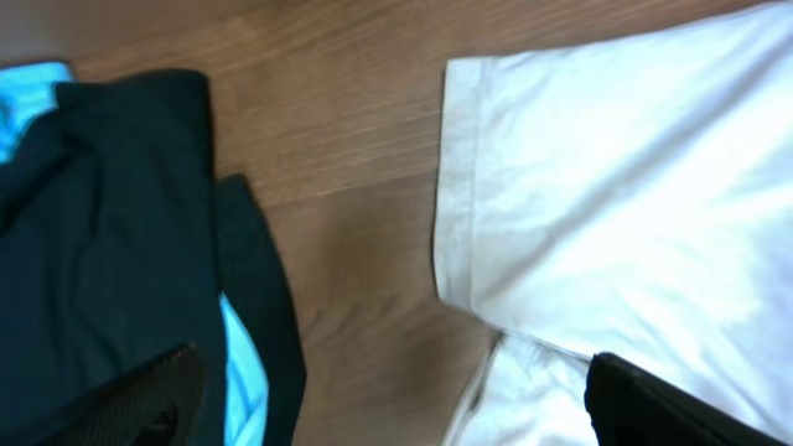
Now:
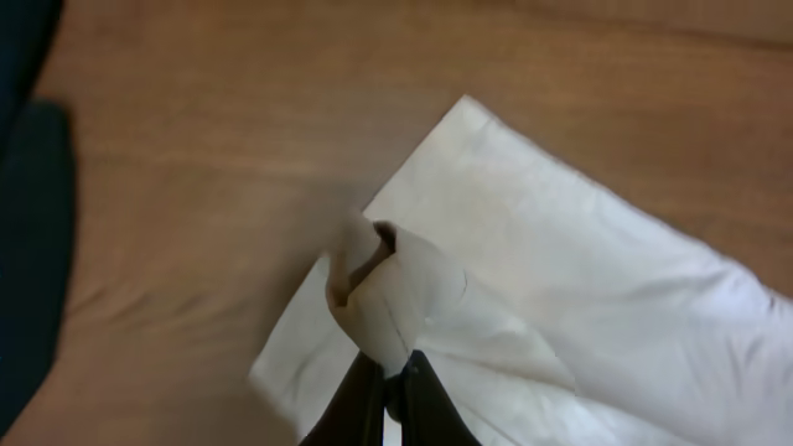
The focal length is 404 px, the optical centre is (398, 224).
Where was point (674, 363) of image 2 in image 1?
out of view
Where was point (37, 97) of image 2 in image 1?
[220, 175]
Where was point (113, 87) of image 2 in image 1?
[267, 146]
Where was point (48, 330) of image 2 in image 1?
[294, 351]
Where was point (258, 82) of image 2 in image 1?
[378, 96]
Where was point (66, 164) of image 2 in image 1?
[259, 221]
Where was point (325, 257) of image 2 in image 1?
hidden
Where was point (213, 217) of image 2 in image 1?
[383, 227]
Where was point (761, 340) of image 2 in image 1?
out of view
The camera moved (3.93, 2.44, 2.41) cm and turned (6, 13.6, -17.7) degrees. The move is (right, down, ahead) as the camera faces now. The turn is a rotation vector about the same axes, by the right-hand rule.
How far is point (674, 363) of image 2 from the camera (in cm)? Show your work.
In image 1: out of view, so can't triangulate
Depth ≈ 30.8 cm
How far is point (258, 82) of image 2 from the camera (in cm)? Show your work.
In image 1: (378, 96)
Lens distortion: small
Corrected for the turn = (378, 96) rotated by (-6, -13.6, 17.7) degrees = (317, 123)
Disparity in x = 317 − 258 = 59 px
Pixels from centre = 317 − 398 = -81 px
Depth = (focal length × move right − pixels from centre × move ahead) ÷ disparity = (404 × 3.93 − (-81) × 2.41) ÷ 59 = (1587.72 − (-195.21)) ÷ 59 = 1782.93 ÷ 59 = 30.2 cm
